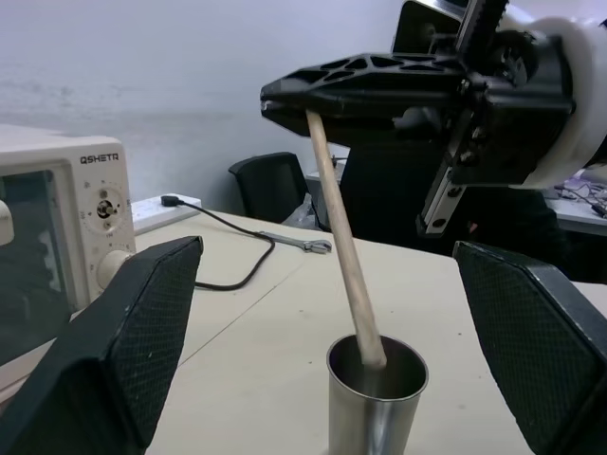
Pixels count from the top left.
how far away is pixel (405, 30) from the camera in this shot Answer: About 18.7 centimeters.
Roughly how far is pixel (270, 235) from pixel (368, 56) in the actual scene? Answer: I get 57.3 centimeters.
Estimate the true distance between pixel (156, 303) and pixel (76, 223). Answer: Roughly 30.6 centimeters.
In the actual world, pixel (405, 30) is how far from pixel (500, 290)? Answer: About 15.6 centimeters apart.
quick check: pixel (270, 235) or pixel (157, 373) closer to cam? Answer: It looks like pixel (157, 373) is nearer.
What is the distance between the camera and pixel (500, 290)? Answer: Pixel (500, 290) sits about 8.2 centimeters away.
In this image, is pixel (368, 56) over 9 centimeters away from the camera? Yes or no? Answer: yes
